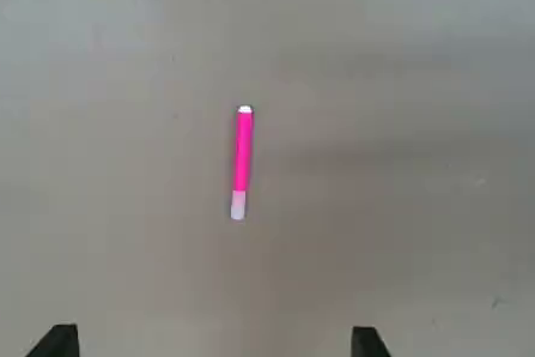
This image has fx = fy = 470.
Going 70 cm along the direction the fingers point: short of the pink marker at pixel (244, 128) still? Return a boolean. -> False
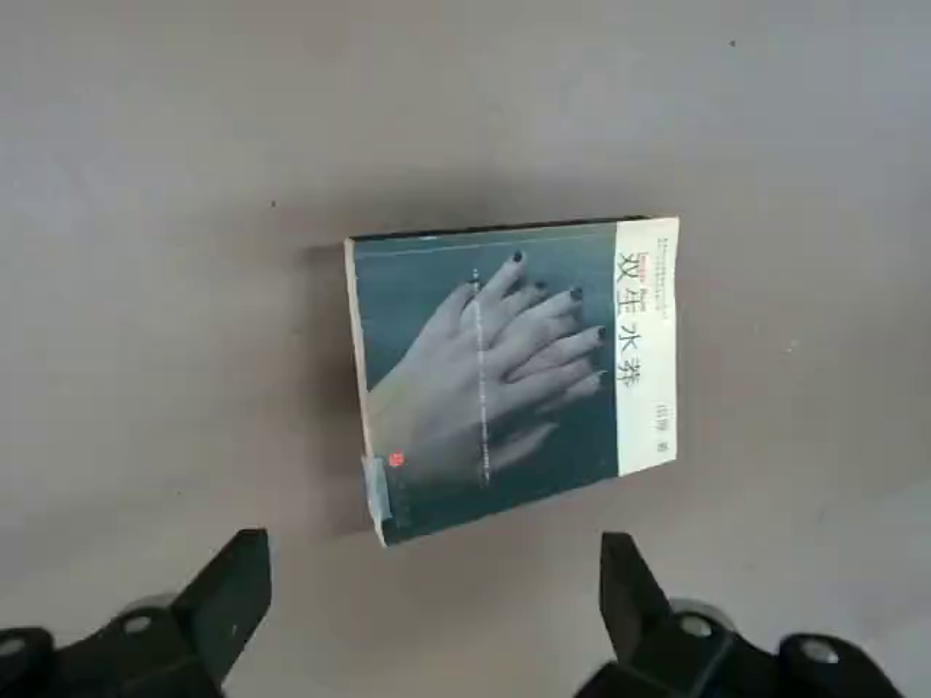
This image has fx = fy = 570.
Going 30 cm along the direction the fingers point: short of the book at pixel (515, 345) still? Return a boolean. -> False
